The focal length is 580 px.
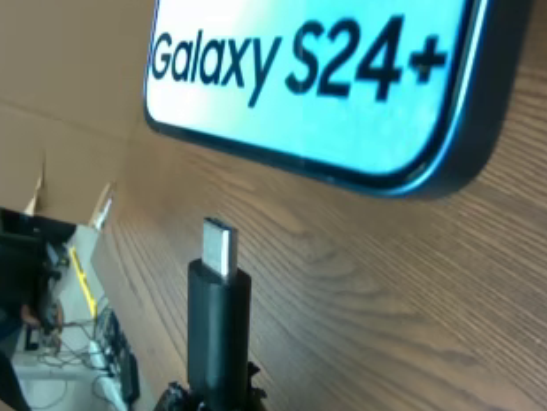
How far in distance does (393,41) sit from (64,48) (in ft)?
2.63

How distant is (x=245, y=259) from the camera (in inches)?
21.46

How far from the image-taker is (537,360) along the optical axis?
0.31 meters

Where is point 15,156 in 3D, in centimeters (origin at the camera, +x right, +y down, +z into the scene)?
(-36.6, -6.9, 78.4)

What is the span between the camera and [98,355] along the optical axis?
2923 millimetres

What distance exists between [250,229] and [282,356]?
0.13 metres

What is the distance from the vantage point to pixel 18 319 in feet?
11.05

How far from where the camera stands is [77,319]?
3213mm

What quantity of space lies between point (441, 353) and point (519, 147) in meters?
0.13

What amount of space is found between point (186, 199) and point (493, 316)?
0.41 meters

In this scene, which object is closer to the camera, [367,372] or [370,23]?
[370,23]

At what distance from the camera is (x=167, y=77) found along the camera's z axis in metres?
0.10

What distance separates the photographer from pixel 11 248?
337.0 centimetres

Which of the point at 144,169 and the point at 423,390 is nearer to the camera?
the point at 423,390

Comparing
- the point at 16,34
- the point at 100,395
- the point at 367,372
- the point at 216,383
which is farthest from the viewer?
the point at 100,395

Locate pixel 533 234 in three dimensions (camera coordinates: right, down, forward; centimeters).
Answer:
(14.2, 1.6, 32.8)

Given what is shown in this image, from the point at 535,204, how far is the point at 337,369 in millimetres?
179

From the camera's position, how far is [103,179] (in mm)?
864

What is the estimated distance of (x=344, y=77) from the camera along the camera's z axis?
0.210ft

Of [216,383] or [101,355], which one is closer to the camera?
[216,383]

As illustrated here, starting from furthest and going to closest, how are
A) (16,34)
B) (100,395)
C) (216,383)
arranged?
(100,395) > (16,34) > (216,383)

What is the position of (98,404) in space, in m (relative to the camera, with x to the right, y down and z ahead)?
(-0.888, 1.007, 2.829)

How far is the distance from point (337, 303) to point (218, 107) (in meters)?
0.37
